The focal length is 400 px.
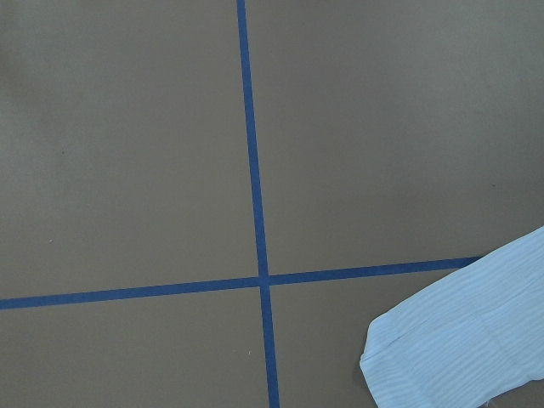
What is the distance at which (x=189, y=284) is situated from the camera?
1.329 ft

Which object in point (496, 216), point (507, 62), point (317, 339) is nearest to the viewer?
point (317, 339)

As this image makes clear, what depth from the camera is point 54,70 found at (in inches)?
18.30

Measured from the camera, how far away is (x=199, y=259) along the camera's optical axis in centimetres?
41.1

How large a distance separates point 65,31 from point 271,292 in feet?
1.304

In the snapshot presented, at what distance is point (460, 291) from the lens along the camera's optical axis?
40.1cm

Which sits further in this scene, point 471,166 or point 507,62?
point 507,62

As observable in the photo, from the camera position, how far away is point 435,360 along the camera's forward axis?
384 millimetres

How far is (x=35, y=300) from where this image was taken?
40.1cm

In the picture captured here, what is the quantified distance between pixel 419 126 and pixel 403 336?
0.230m

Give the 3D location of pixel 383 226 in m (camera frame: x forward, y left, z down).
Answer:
(0.420, -0.118, 0.021)

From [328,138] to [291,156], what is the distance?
47 millimetres

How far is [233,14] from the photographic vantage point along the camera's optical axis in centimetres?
48.4

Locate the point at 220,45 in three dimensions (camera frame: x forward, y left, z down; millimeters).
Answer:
(473, 62, -193)

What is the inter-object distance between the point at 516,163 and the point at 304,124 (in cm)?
23.9

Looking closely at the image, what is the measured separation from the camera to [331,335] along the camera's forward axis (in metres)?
0.393

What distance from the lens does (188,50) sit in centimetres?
47.1

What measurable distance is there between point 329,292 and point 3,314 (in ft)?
1.083

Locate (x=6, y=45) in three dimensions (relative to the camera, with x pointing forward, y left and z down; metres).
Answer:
(0.473, 0.320, -0.194)

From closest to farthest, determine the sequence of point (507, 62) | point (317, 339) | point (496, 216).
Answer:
point (317, 339) → point (496, 216) → point (507, 62)

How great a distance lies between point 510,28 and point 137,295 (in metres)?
0.534

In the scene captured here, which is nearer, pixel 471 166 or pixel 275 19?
pixel 471 166

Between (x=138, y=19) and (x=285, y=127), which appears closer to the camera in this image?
(x=285, y=127)
